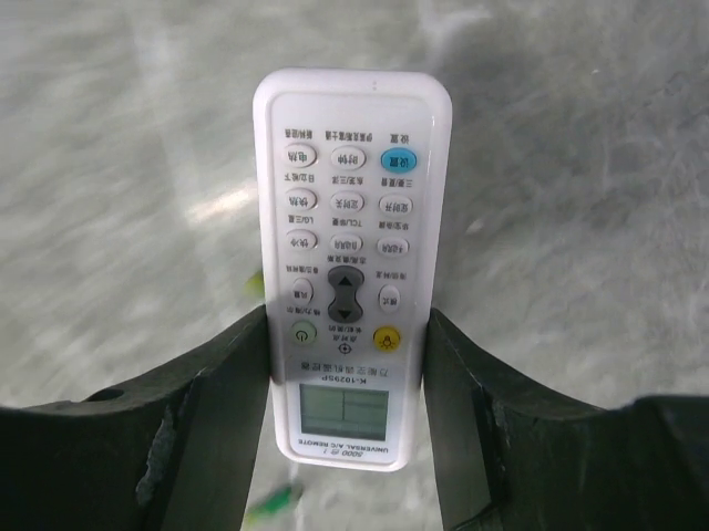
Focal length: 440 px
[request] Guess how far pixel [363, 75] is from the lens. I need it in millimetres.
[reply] Approx. 105 mm.
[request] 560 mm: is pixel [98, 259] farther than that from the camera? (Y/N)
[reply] N.
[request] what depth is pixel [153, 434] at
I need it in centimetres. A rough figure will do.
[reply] Approx. 7 cm.
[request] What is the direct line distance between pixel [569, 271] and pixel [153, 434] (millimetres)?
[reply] Approx. 163 mm.
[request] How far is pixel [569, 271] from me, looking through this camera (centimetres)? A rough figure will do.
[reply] Approx. 18 cm.
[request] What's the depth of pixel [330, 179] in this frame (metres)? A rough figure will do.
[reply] Approx. 0.11 m.
